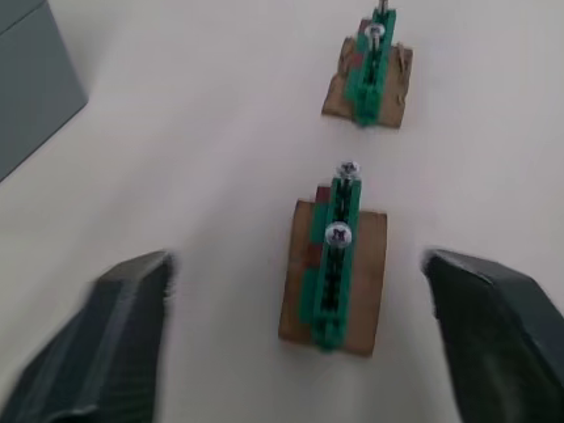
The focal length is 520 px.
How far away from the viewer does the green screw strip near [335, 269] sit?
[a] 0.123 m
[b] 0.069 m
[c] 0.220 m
a
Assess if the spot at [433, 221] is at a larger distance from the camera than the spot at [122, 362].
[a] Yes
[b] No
a
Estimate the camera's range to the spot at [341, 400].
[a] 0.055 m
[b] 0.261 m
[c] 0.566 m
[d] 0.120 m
d
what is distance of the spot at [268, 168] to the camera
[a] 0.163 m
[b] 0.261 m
a
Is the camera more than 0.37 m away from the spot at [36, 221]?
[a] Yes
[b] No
b
